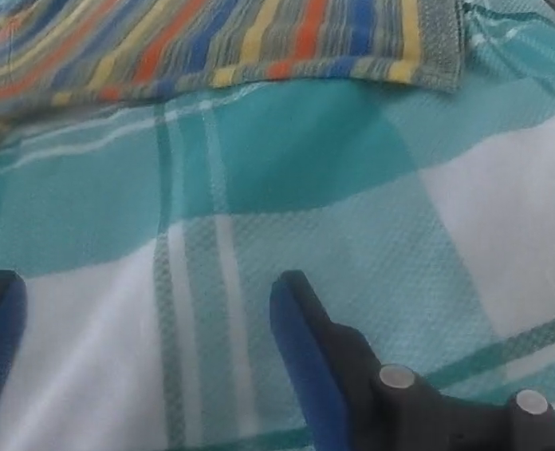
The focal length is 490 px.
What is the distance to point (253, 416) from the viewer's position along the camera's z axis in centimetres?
14.4

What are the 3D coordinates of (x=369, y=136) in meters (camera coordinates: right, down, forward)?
(0.040, -0.036, 0.205)

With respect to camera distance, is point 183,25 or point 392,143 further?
point 183,25

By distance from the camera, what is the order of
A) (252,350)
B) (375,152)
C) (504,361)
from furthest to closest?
(375,152) > (252,350) > (504,361)

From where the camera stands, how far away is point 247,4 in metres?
0.274

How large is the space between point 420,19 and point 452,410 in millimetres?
217

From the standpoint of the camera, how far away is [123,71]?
0.838 feet

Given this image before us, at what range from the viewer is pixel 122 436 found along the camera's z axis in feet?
0.457

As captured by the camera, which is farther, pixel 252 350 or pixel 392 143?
pixel 392 143

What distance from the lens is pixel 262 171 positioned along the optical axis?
0.658 feet

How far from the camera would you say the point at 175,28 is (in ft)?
0.897

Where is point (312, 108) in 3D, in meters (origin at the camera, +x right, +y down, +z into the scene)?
(0.017, -0.051, 0.217)

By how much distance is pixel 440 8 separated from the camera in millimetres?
242

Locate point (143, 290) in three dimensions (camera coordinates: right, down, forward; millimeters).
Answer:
(-48, 24, 173)

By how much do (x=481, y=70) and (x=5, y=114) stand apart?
266 millimetres

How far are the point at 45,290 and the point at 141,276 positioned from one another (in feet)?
0.137

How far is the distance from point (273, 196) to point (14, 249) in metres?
0.115

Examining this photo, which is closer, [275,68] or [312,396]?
[312,396]

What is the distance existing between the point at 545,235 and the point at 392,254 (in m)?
0.058

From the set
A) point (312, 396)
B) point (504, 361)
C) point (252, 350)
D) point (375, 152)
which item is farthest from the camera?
point (375, 152)

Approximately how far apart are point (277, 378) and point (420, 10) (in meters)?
0.202

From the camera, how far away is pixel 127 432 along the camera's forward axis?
0.140 metres

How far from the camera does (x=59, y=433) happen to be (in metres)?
0.140
